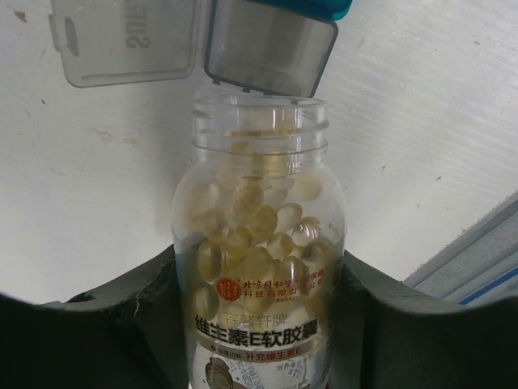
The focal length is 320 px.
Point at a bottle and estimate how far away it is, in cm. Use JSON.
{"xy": [260, 226], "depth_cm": 7.6}
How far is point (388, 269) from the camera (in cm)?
20.9
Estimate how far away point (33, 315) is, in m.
0.043
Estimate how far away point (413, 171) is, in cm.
15.3
